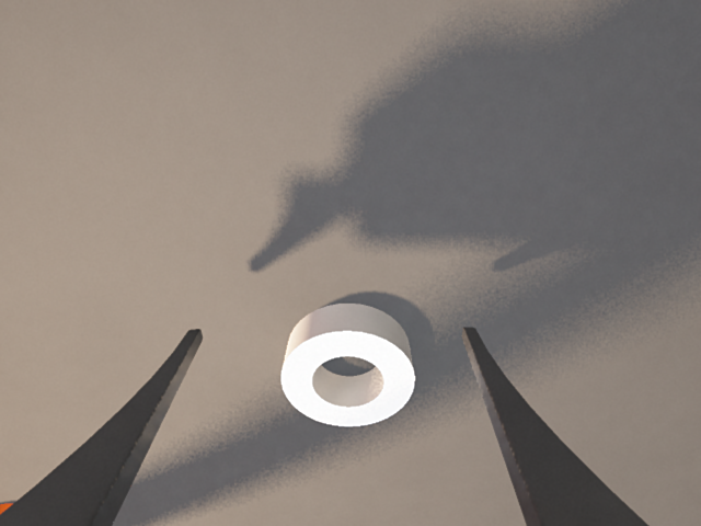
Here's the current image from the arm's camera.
range to the spot at pixel 386,467 (meters):
0.24
the spot at pixel 460,416-the spot at pixel 313,67 closer to camera:
spot at pixel 313,67
camera depth of the spot at pixel 625,16 (meters):
0.12
